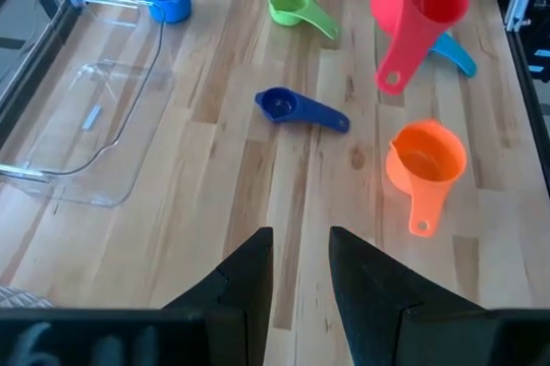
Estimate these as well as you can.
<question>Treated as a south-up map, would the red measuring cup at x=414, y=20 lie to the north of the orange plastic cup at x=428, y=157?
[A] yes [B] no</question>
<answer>B</answer>
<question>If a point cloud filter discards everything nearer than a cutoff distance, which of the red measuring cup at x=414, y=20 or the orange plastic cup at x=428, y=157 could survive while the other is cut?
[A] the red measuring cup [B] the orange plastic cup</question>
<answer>B</answer>
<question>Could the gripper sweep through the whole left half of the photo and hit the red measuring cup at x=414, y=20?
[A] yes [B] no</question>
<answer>B</answer>
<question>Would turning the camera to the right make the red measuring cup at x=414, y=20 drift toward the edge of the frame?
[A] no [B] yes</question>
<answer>A</answer>
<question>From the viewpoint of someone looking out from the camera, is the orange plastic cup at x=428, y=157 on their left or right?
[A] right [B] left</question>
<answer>A</answer>
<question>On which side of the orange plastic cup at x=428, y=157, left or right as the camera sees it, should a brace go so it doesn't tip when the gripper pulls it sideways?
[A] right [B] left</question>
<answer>B</answer>
